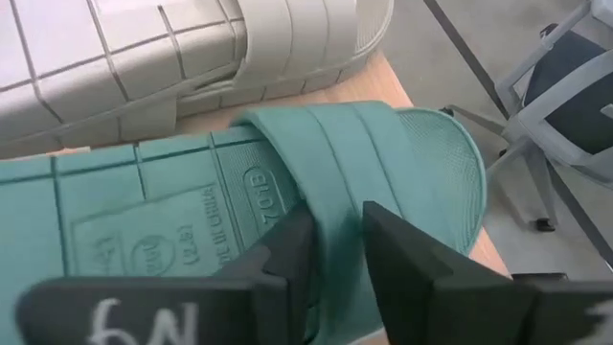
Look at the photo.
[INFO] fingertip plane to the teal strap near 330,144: 1.7 centimeters
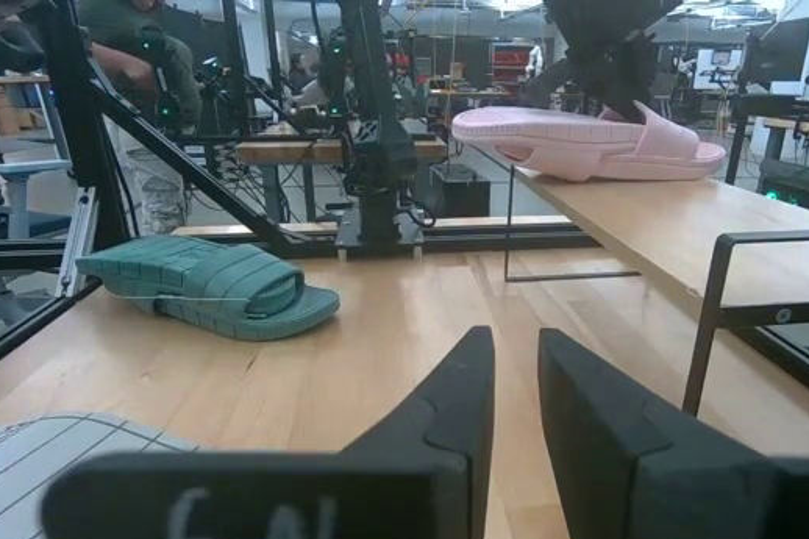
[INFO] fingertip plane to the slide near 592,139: 41.2 centimeters
